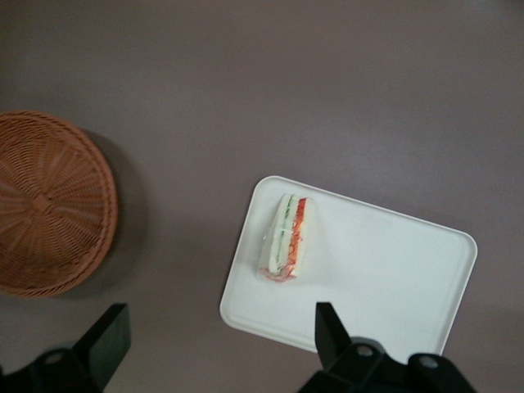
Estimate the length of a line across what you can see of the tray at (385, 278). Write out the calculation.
Real size ≈ 38.5 cm
Edges: (237, 246), (456, 313)
Apparent size = √((456 - 237)² + (313 - 246)²) = 229 px
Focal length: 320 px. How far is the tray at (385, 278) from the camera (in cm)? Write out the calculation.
Depth = focal length × real size / apparent size = 320 × 38.5 / 229 = 53.8 cm
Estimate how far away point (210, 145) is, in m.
0.53
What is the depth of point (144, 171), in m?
0.54
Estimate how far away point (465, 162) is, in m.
0.52
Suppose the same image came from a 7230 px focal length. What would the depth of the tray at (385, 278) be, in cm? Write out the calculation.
Depth = focal length × real size / apparent size = 7230 × 38.5 / 229 = 1215.5 cm
